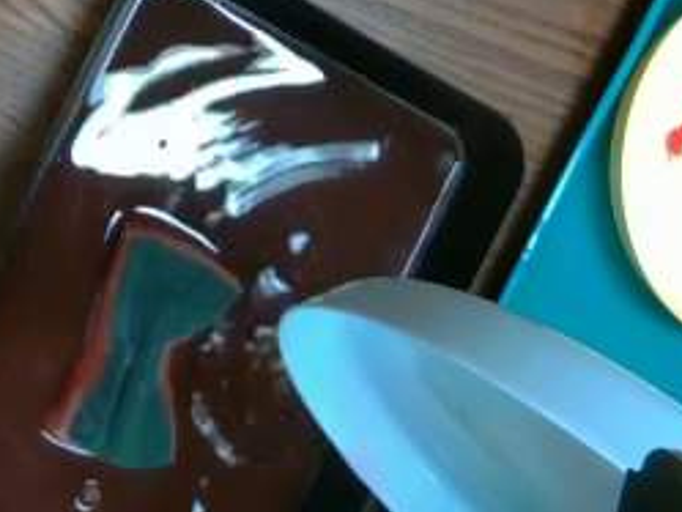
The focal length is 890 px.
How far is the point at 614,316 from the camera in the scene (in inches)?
18.41

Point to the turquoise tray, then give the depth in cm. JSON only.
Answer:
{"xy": [554, 272], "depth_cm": 45.0}

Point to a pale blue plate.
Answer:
[494, 447]

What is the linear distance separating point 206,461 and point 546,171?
0.21 meters

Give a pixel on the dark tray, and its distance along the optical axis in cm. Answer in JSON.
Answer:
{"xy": [23, 338], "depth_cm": 35.4}

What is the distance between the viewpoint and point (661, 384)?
484 millimetres

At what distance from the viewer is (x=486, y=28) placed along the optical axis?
1.370 feet

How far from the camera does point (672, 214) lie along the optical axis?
46.5 centimetres

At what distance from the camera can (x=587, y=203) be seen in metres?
0.45

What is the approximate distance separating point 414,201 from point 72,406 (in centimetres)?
17.6

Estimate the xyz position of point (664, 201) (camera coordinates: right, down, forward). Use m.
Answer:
(0.155, -0.028, 0.462)

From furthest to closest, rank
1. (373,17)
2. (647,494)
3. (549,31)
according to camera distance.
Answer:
(549,31) → (373,17) → (647,494)

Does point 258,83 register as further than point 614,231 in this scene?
No

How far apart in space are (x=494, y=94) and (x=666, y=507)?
0.34 metres

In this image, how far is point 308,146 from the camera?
390 mm

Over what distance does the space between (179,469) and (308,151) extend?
149mm

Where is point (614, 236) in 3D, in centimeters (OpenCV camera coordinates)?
(13.1, -1.1, 46.0)

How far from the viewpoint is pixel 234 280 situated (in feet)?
1.27

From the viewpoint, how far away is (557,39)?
1.422ft

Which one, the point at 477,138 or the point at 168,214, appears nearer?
the point at 168,214
